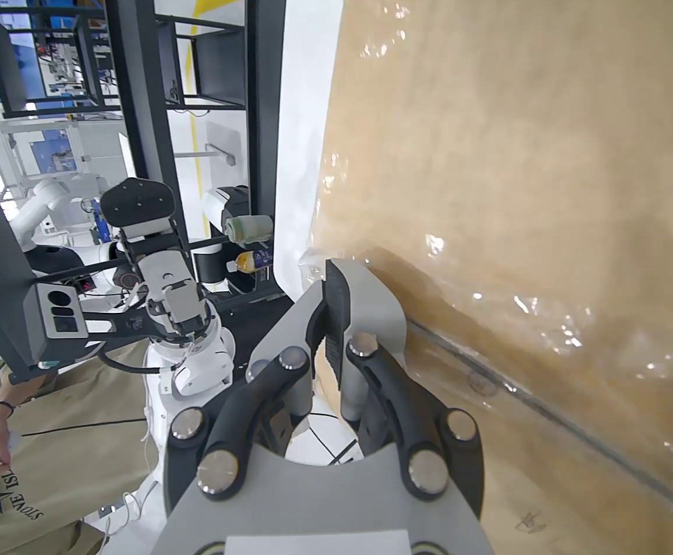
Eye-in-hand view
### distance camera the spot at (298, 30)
Roughly 346 millimetres from the viewpoint.

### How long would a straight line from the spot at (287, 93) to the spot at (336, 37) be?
120 millimetres or so.

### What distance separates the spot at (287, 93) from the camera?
It's roughly 402 millimetres from the lens.

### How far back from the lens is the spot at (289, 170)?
Roughly 453 millimetres.

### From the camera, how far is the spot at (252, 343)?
Maybe 738 millimetres.

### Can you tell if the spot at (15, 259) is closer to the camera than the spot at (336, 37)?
no

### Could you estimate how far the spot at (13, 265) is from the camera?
It's 594 millimetres away.

